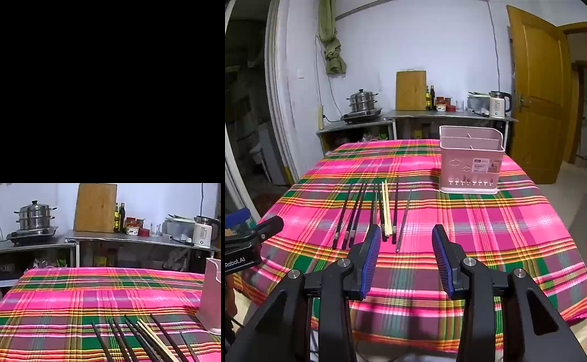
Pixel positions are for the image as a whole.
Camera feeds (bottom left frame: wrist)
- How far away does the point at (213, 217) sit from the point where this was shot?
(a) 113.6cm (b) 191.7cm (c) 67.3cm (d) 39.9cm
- b
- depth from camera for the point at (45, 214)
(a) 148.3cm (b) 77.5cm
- a
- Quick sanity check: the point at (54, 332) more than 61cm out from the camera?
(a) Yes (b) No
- b
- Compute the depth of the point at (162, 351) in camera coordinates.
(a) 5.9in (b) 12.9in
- b
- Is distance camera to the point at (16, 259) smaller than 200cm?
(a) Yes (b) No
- a
